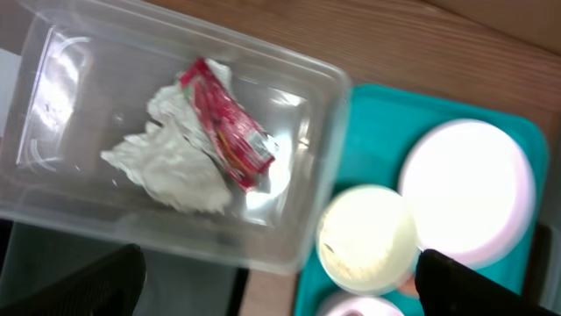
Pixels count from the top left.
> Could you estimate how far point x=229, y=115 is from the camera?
29.3 cm
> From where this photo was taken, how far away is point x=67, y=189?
30.3 cm
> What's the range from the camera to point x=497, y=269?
39.3 cm
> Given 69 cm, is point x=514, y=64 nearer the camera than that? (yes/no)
yes
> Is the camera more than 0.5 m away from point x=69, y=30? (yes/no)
no
